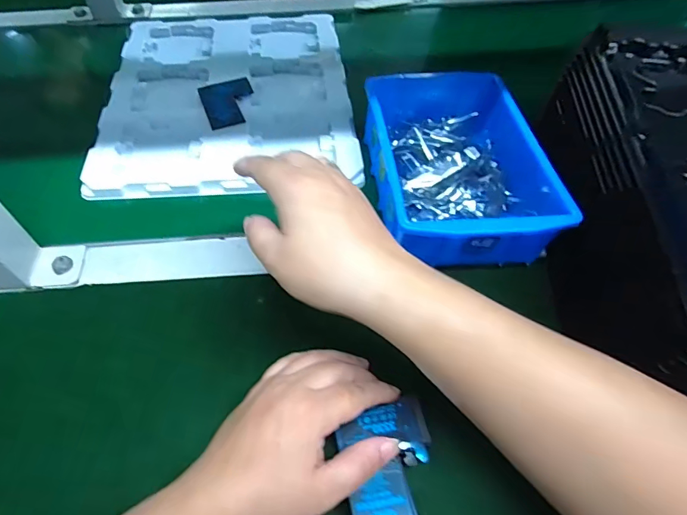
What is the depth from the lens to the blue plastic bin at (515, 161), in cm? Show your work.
Edges: (379, 211), (581, 211)
Physical size parallel to the image plane: about 18.3 cm
Size in pixels = 581 - 379 = 202 px
Focal length: about 420 px
Distance from the camera = focal length * physical size / size in pixels = 420 * 18.3 / 202 = 38.0 cm
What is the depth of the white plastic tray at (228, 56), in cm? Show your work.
Edges: (81, 172), (363, 159)
Physical size parallel to the image plane: about 33.7 cm
Size in pixels = sqrt((363 - 81)^2 + (172 - 159)^2) = 282 px
Distance from the camera = focal length * physical size / size in pixels = 420 * 33.7 / 282 = 50.2 cm
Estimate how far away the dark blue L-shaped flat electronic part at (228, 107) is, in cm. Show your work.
Edges: (202, 105), (253, 91)
Physical size parallel to the image plane: about 6.0 cm
Size in pixels = sqrt((253 - 202)^2 + (105 - 91)^2) = 53 px
Distance from the camera = focal length * physical size / size in pixels = 420 * 6.0 / 53 = 47.5 cm
